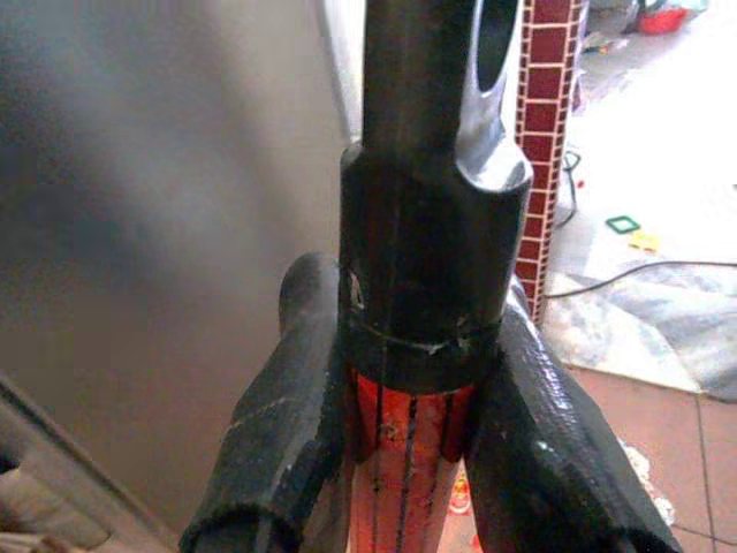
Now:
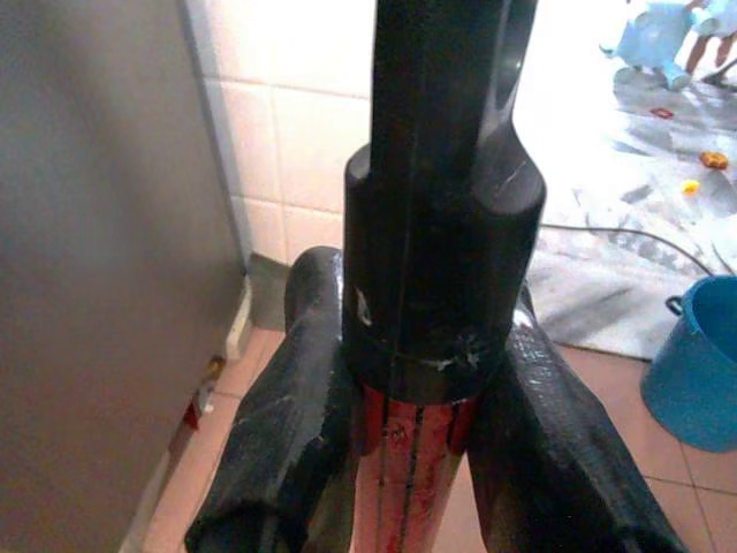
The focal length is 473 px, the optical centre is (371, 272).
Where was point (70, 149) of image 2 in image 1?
[245, 209]
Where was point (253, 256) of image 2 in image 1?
hidden
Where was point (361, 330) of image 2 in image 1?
on the gripper
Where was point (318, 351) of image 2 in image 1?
on the gripper
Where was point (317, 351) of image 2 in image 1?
on the gripper
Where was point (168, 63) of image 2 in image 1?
[322, 130]
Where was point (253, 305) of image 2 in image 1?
hidden
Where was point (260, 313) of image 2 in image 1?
hidden
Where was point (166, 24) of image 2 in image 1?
[321, 98]
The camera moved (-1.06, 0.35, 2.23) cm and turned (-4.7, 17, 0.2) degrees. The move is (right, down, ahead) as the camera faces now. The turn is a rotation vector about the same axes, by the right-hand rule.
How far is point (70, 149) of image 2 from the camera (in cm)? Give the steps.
Match in image 1: (245, 209)
Lens distortion: small
With the camera's turn undone = (245, 209) rotated by (4.7, -17, -0.2) degrees = (72, 158)
Disparity in y = 158 − 149 = 9 px, too small to triangulate
Depth by eye ≈ 47.2 cm
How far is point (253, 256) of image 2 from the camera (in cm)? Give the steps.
Match in image 1: hidden, so can't triangulate
Depth by eye ≈ 104.6 cm
